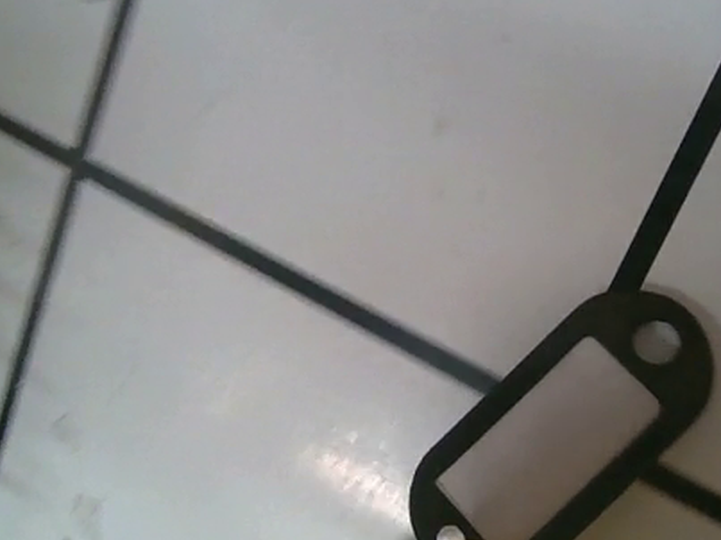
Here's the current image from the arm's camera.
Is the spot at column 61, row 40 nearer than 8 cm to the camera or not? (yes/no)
No.
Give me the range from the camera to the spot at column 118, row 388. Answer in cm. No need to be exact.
Depth: 14 cm.
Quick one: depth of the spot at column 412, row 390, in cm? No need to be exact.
About 11 cm from the camera.
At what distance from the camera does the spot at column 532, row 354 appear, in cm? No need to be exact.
That's 10 cm.
